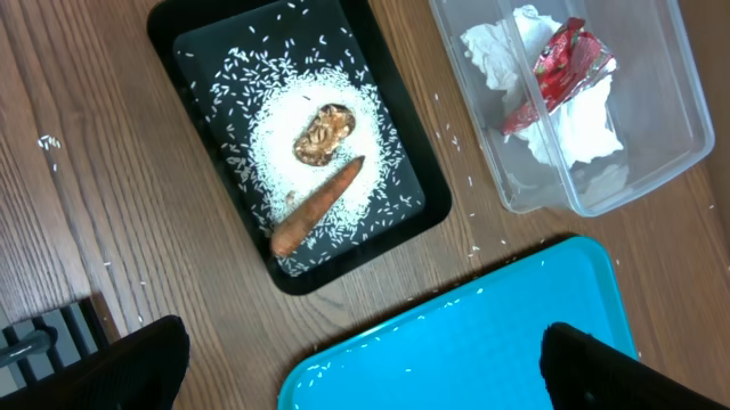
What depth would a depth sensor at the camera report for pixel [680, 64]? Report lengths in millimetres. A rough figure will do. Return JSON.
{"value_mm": 363}
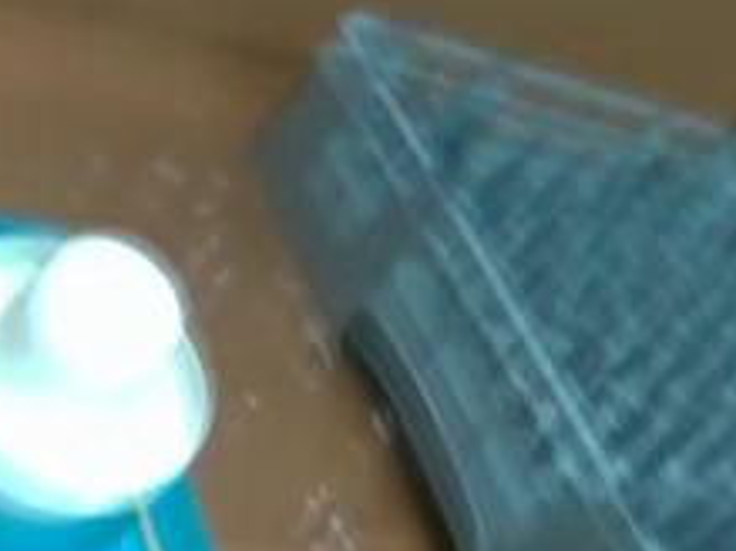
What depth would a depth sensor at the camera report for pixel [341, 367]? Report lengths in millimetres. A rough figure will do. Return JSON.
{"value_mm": 604}
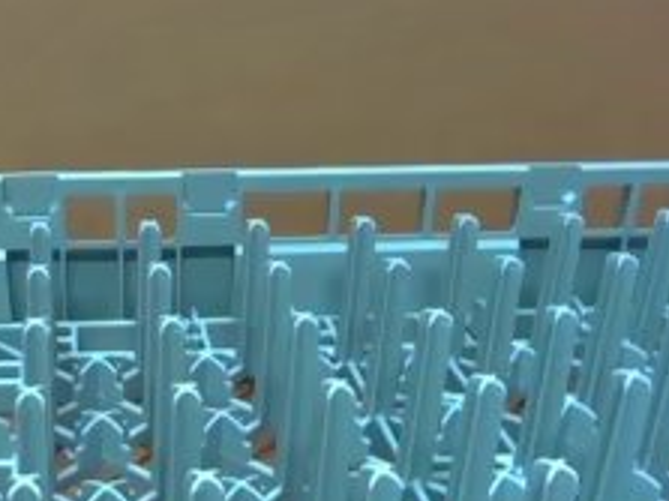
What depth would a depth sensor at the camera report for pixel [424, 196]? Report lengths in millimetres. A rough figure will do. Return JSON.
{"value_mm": 547}
